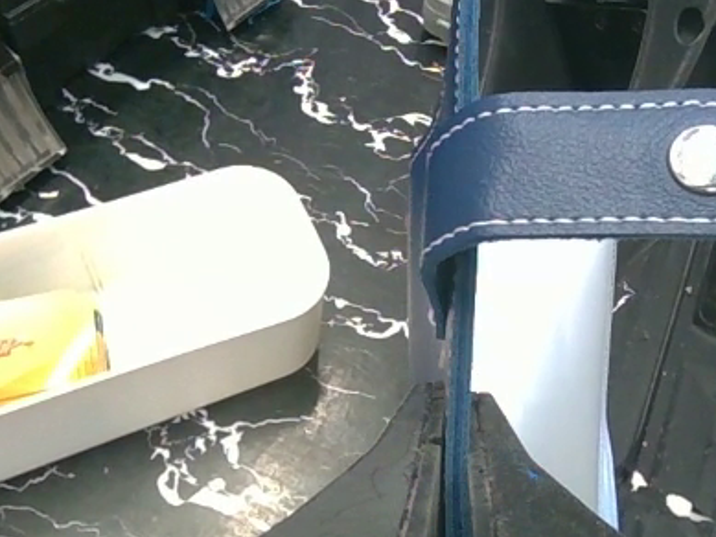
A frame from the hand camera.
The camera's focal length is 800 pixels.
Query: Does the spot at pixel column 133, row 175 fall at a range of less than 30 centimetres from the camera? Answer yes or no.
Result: no
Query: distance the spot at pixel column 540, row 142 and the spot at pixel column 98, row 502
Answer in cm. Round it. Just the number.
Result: 40
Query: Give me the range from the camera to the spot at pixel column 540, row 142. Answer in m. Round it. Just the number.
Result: 0.10
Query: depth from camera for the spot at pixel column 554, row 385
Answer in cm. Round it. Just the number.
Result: 19
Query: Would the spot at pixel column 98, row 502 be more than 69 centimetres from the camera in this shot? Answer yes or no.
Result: no
